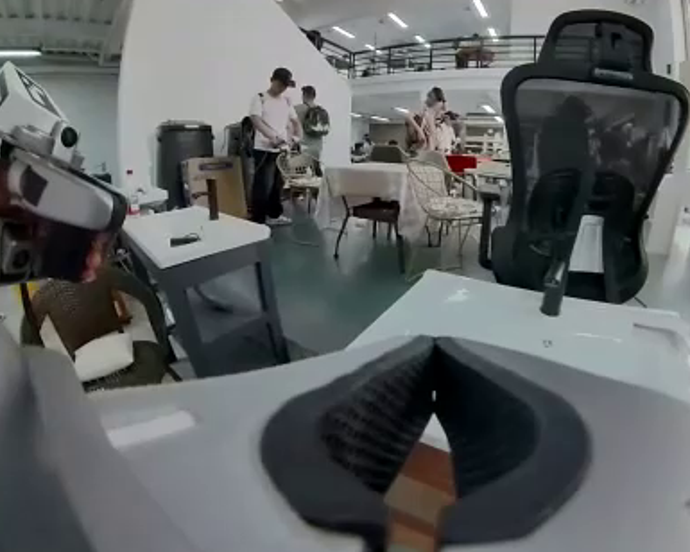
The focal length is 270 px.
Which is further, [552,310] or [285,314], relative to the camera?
[285,314]

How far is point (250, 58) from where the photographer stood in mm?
2966

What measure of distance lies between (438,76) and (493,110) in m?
1.365

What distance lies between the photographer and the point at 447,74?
4053 millimetres

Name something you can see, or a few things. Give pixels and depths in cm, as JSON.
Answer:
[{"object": "sink", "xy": [576, 345], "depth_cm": 38.8}]

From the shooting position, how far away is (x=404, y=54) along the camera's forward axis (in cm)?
469.9

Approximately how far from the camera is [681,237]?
4.961 feet

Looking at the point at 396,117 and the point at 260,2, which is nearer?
the point at 260,2

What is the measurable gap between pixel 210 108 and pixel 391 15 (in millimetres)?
4843

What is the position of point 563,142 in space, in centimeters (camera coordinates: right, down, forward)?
(53.2, -31.4, 46.4)

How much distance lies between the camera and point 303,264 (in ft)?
6.906

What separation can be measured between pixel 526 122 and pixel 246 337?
56.73 inches

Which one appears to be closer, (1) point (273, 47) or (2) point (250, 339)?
(2) point (250, 339)

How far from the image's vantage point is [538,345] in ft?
1.374

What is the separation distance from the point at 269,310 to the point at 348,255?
109.1 cm

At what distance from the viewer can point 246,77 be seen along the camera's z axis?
3.037 m

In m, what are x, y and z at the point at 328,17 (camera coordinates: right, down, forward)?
(-0.898, -6.076, 4.868)

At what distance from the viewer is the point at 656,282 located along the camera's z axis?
3.765 ft
